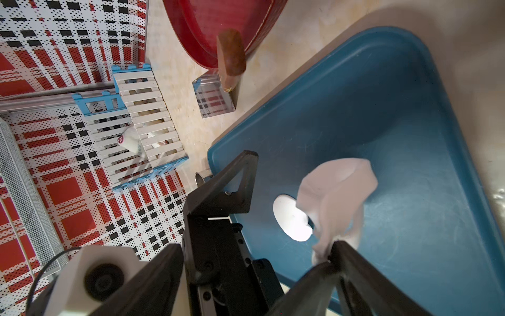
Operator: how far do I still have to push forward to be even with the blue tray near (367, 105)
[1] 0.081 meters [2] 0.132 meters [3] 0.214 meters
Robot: [1]
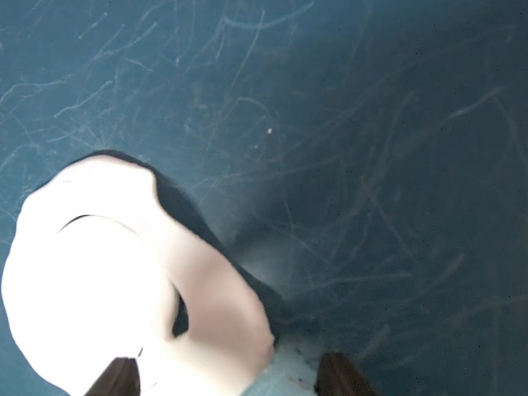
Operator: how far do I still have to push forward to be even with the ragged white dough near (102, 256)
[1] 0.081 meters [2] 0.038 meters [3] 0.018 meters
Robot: [2]
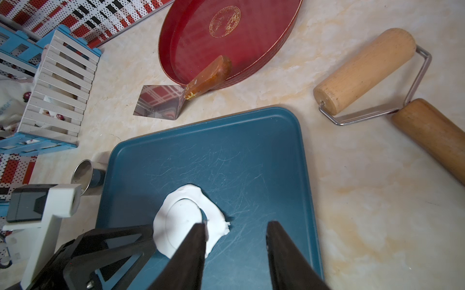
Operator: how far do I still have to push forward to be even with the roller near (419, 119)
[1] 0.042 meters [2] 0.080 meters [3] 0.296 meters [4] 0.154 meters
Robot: [2]
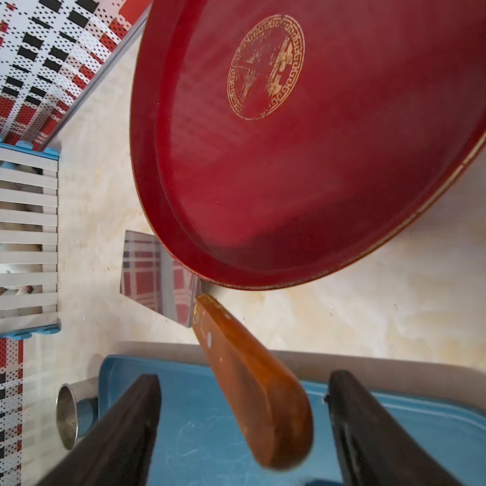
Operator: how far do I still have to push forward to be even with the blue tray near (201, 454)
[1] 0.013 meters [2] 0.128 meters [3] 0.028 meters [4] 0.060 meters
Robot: [4]
